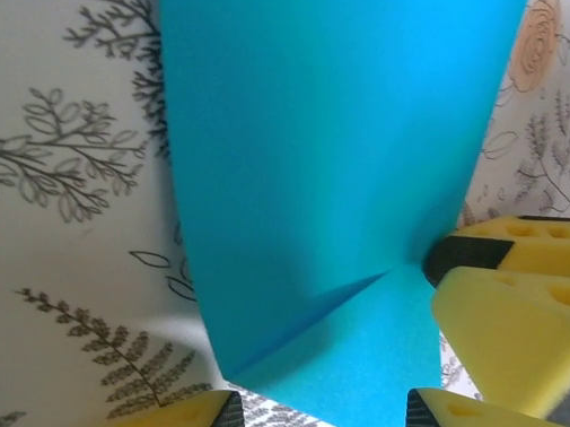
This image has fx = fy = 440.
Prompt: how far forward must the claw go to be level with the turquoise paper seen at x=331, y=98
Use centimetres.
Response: The turquoise paper seen at x=331, y=98: 2.3 cm.

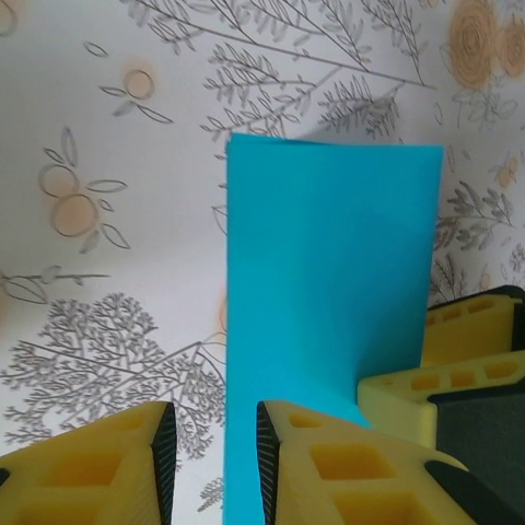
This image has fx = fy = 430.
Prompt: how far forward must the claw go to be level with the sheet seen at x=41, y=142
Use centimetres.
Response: The sheet seen at x=41, y=142: 4.5 cm.

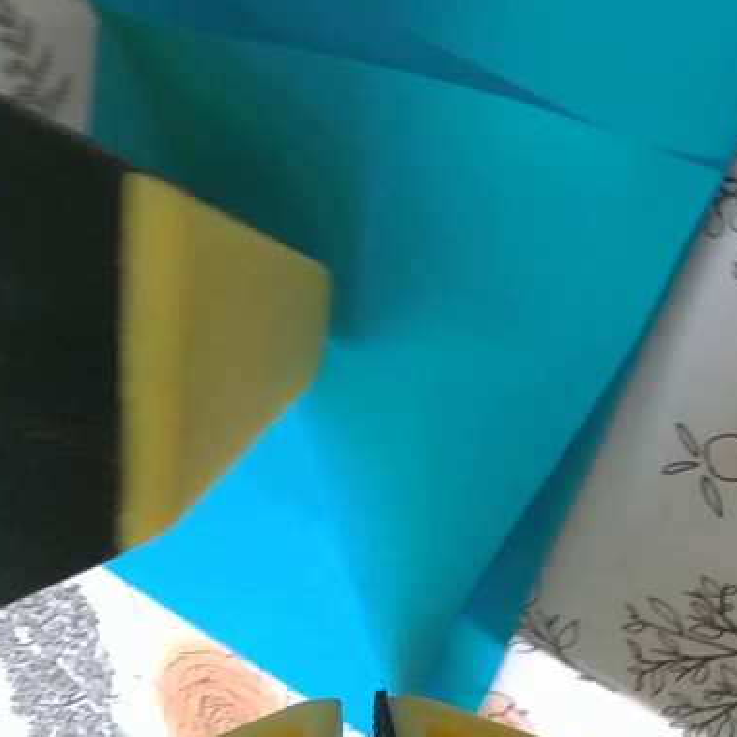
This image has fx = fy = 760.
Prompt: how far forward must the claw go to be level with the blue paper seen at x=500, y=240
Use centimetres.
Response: The blue paper seen at x=500, y=240: 2.1 cm.

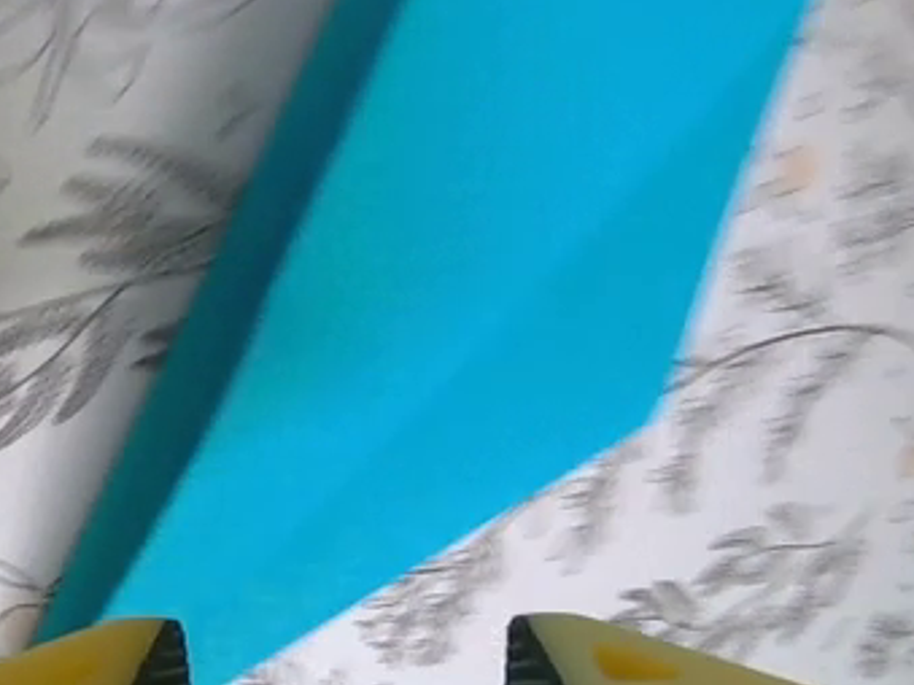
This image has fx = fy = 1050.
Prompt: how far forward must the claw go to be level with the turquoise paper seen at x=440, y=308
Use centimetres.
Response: The turquoise paper seen at x=440, y=308: 6.5 cm.

